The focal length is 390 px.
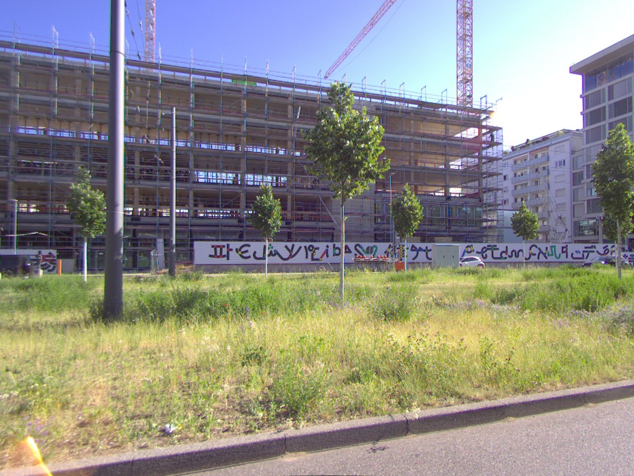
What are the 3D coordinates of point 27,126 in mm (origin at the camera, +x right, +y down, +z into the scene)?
(-28035, -10338, 38979)

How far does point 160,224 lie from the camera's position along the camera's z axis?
4018 cm

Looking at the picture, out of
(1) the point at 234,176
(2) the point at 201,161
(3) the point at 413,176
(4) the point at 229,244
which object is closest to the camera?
(4) the point at 229,244

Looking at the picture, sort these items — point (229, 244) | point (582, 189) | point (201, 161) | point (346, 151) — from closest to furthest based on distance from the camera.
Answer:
1. point (346, 151)
2. point (229, 244)
3. point (201, 161)
4. point (582, 189)

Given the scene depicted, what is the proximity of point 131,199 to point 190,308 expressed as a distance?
42437 millimetres

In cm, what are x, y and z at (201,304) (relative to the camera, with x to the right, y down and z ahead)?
(-230, 127, 789)

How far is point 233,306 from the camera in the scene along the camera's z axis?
26.0 ft

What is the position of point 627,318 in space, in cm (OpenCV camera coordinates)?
(525, 131, 640)

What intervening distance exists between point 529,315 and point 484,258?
34.7 meters

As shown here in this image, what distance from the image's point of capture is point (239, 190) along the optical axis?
44.3 meters

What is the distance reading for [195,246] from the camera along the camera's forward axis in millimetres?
36161

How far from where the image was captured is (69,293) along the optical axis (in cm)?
1029

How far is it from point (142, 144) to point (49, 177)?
8.68m

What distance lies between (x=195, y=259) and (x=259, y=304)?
2967 centimetres

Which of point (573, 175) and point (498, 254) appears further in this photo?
point (573, 175)

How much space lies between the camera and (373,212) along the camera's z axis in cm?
4730

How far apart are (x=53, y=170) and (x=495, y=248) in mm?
49603

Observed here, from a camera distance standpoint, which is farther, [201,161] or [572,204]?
[572,204]

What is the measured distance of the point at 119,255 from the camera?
862cm

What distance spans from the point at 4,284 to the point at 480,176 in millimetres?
52252

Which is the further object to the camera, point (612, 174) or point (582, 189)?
point (582, 189)

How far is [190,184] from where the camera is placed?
4105 cm

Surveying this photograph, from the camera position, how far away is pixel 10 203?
38.3 meters
